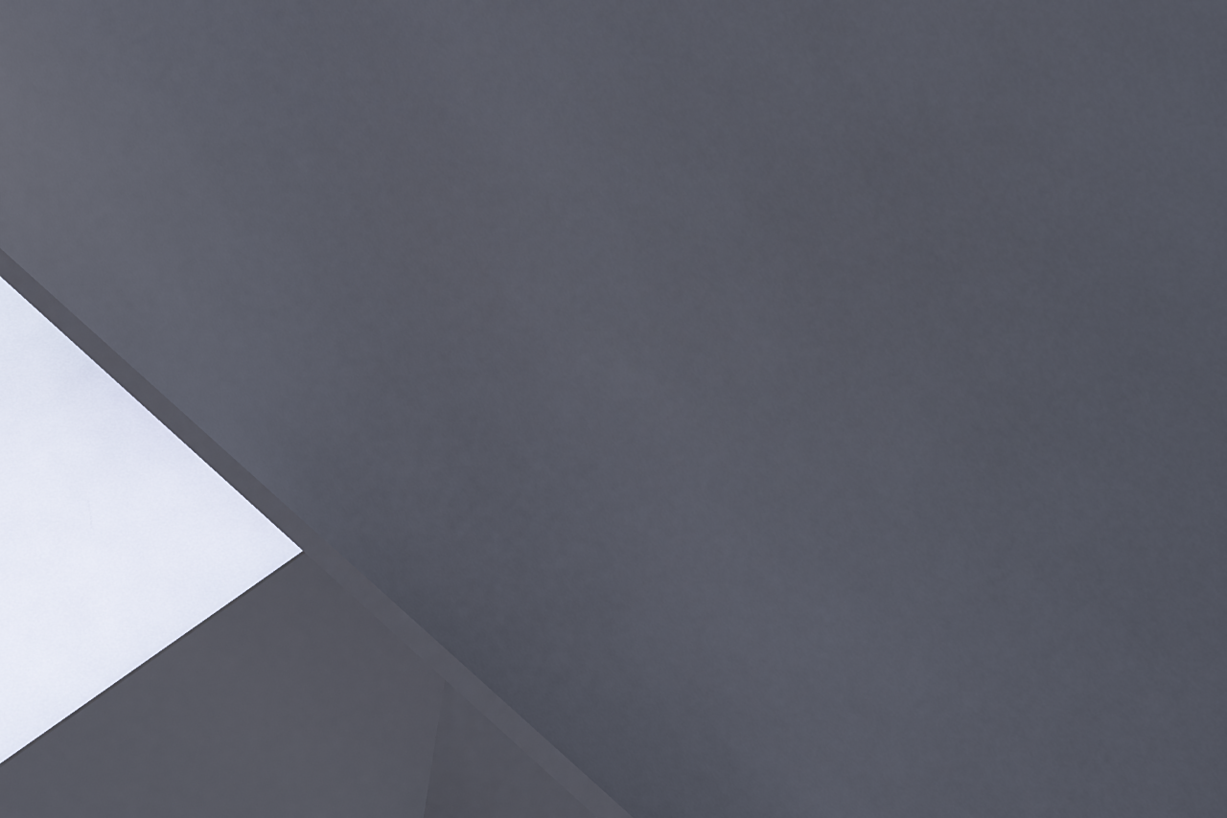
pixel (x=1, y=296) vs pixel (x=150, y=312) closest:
Pixel (x=150, y=312).
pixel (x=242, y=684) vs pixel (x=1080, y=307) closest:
Pixel (x=1080, y=307).
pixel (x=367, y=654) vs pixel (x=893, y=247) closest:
Pixel (x=893, y=247).
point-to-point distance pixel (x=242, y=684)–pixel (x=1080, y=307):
329 mm.
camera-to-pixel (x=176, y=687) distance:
599 mm.
